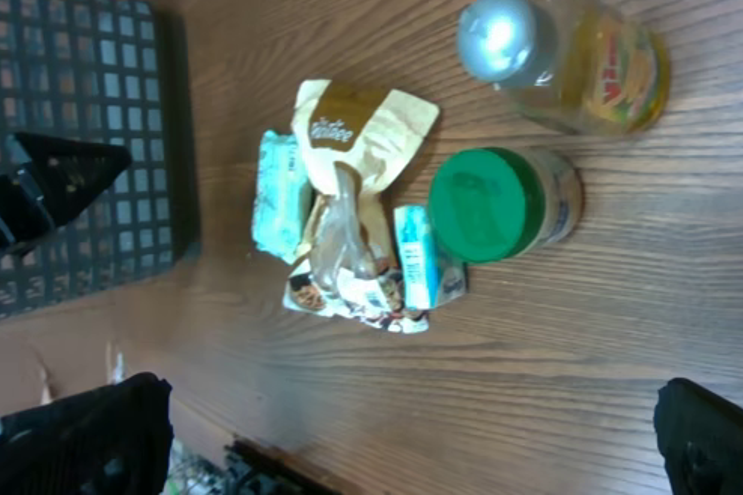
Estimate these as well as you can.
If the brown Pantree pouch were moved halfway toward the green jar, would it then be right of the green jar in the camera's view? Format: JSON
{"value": "no"}

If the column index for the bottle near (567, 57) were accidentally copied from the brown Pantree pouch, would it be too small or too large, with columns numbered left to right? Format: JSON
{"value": "too small"}

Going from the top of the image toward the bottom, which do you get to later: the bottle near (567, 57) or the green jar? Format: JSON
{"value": "the green jar"}

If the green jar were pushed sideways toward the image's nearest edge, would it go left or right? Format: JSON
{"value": "right"}

